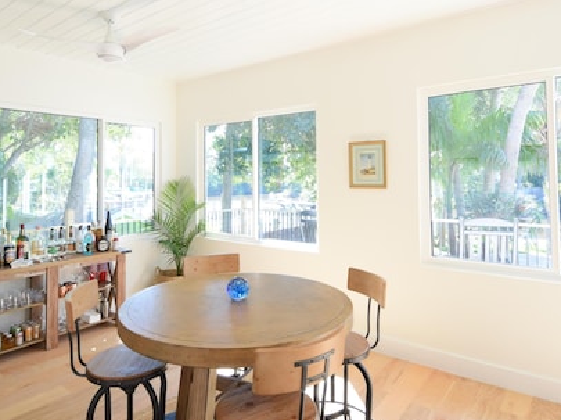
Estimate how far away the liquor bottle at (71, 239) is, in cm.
386.2
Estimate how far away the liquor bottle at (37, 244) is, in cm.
365.4
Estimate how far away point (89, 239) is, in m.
3.859
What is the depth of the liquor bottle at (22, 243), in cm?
346.0
